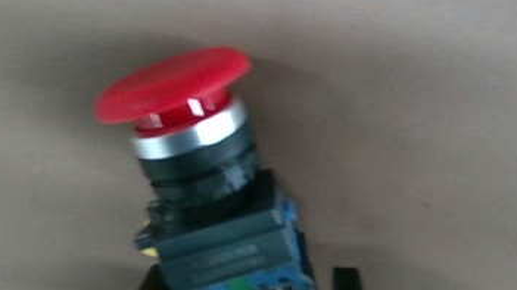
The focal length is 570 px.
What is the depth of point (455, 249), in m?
0.17
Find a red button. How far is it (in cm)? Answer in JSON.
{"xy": [176, 92], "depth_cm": 13.0}
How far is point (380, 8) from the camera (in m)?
0.16
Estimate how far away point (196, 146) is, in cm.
13.2
